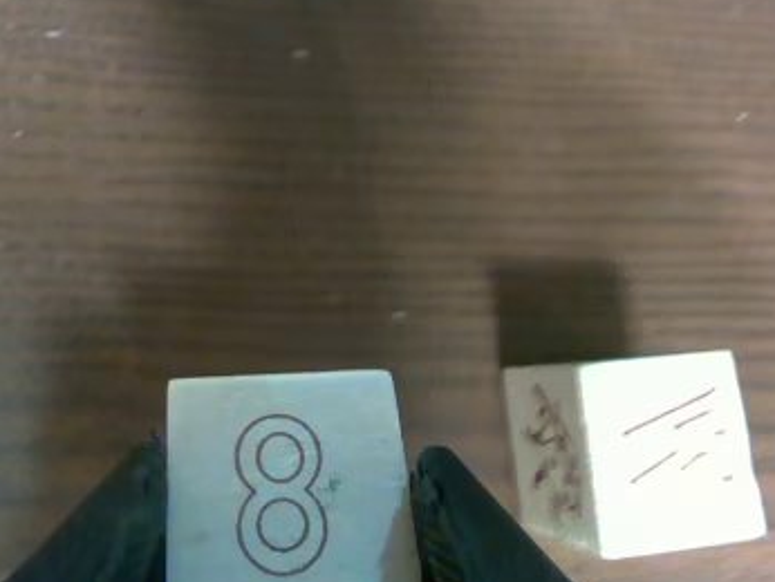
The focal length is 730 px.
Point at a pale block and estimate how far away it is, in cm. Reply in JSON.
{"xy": [626, 426], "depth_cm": 12.0}
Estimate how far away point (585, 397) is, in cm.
12.0
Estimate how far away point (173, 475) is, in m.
0.089
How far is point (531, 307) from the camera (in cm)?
15.2
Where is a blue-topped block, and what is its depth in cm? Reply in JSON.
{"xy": [292, 527], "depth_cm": 8.8}
